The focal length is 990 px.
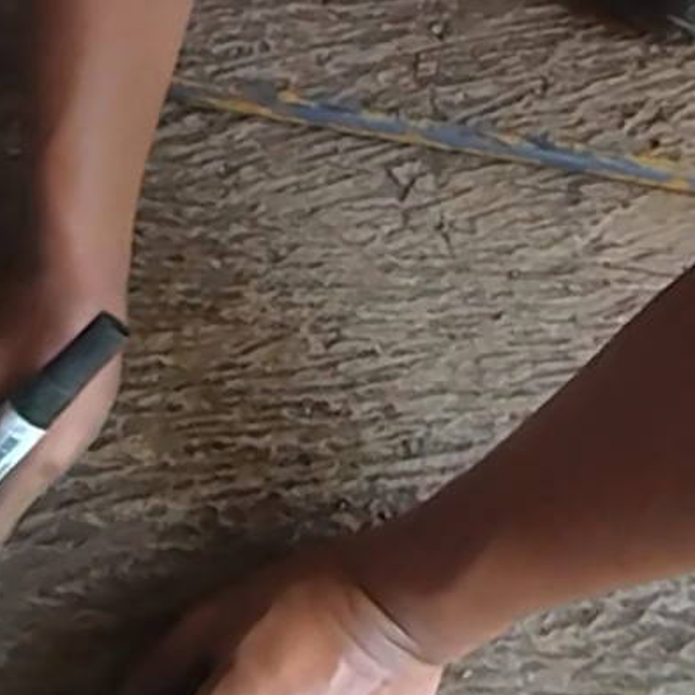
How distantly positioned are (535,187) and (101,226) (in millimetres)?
185

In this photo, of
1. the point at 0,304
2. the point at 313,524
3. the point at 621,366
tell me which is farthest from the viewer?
the point at 313,524

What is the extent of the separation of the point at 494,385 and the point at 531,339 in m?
0.025

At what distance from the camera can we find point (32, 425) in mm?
332

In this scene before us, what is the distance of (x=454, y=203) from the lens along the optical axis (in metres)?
0.424

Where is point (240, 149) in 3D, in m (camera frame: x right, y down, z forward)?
(-0.047, -0.088, 0.433)

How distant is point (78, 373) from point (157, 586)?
0.348ft

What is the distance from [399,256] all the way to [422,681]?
0.167 meters

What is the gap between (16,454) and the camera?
33.8 cm

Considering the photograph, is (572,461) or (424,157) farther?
(424,157)

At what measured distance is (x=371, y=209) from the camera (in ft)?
1.396

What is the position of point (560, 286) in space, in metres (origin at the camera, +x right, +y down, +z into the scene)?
(0.090, -0.026, 0.416)

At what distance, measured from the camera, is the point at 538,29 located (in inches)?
17.24

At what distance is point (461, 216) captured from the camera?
0.423m

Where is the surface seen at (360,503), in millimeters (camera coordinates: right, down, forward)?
(5, 62, 403)

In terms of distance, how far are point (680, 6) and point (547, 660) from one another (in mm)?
269

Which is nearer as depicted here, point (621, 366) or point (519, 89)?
point (621, 366)

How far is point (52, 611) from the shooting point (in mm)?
401

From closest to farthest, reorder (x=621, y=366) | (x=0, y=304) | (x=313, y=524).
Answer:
(x=621, y=366) → (x=0, y=304) → (x=313, y=524)

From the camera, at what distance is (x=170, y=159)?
1.418 feet

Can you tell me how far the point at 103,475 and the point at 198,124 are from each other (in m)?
0.157

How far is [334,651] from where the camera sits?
0.343 meters
